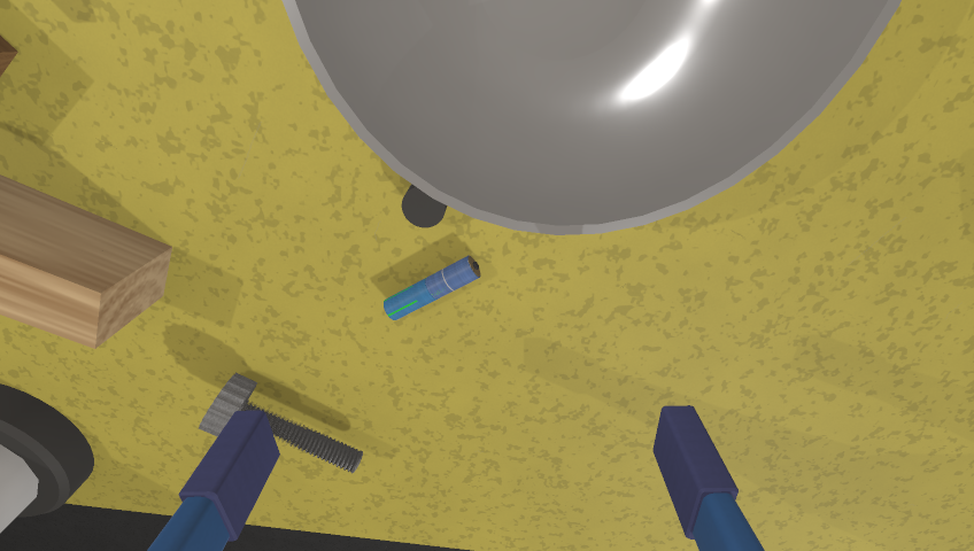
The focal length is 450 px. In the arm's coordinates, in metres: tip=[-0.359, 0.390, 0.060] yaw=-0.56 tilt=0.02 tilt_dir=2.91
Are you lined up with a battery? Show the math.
Battery: pixel (432, 288)
Going straight down, the gripper lands at: (479, 274)
Gap right in the image ≈ -0.018 m
Gap up in the image ≈ -0.001 m
Image right, in the arm's axes = (cos(yaw), sin(yaw)) = (cos(-0.56), sin(-0.56)) = (0.847, -0.531)
Image up, in the arm's axes = (-sin(yaw), cos(yaw)) = (0.531, 0.847)
Move = gap right × image right + gap up × image up = -0.018 × (0.847, -0.531) + (-0.001) × (0.531, 0.847) = (-0.016, 0.009) m
Target = tip + move = (-0.359, 0.390) + (-0.016, 0.009) = (-0.375, 0.399) m
Length of the move = √((-0.016)² + 0.009²) = 0.018 m
Lined up (within 0.02 m)? 0.018 < 0.02, so yes
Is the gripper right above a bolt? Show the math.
Bolt: pixel (280, 427)
Going straight down, the gripper lands at: (479, 274)
Gap right in the image ≈ -0.099 m
Gap up in the image ≈ -0.074 m
Image right, in the arm's axes = (cos(yaw), sin(yaw)) = (cos(-0.56), sin(-0.56)) = (0.847, -0.531)
Image up, in the arm's axes = (-sin(yaw), cos(yaw)) = (0.531, 0.847)
Move = gap right × image right + gap up × image up = -0.099 × (0.847, -0.531) + (-0.074) × (0.531, 0.847) = (-0.123, -0.010) m
Target = tip + move = (-0.359, 0.390) + (-0.123, -0.010) = (-0.482, 0.380) m
Length of the move = √((-0.123)² + (-0.010)²) = 0.123 m
Lined up (within 0.02 m)? 0.123 ≥ 0.02, so no
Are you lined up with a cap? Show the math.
Cap: pixel (422, 208)
Going straight down, the gripper lands at: (479, 274)
Gap right in the image ≈ -0.019 m
Gap up in the image ≈ 0.035 m
Image right, in the arm's axes = (cos(yaw), sin(yaw)) = (cos(-0.56), sin(-0.56)) = (0.847, -0.531)
Image up, in the arm's axes = (-sin(yaw), cos(yaw)) = (0.531, 0.847)
Move = gap right × image right + gap up × image up = -0.019 × (0.847, -0.531) + 0.035 × (0.531, 0.847) = (0.002, 0.040) m
Target = tip + move = (-0.359, 0.390) + (0.002, 0.040) = (-0.357, 0.430) m
Length of the move = √(0.002² + 0.040²) = 0.040 m
Lined up (within 0.02 m)? 0.040 ≥ 0.02, so no
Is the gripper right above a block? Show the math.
Block: pixel (74, 266)
Going straight down, the gripper lands at: (479, 274)
Gap right in the image ≈ -0.144 m
Gap up in the image ≈ 0.023 m
Image right, in the arm's axes = (cos(yaw), sin(yaw)) = (cos(-0.56), sin(-0.56)) = (0.847, -0.531)
Image up, in the arm's axes = (-sin(yaw), cos(yaw)) = (0.531, 0.847)
Move = gap right × image right + gap up × image up = -0.144 × (0.847, -0.531) + 0.023 × (0.531, 0.847) = (-0.110, 0.096) m
Target = tip + move = (-0.359, 0.390) + (-0.110, 0.096) = (-0.469, 0.486) m
Length of the move = √((-0.110)² + 0.096²) = 0.146 m
Lined up (within 0.02 m)? 0.146 ≥ 0.02, so no
